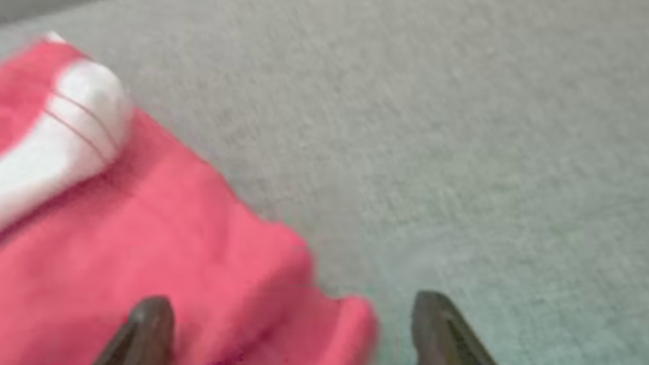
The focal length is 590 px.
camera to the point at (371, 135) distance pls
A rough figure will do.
About 16 centimeters
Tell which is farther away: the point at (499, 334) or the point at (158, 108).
The point at (158, 108)
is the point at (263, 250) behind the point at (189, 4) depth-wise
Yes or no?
No
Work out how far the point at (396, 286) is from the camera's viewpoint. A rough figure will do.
About 13 centimeters
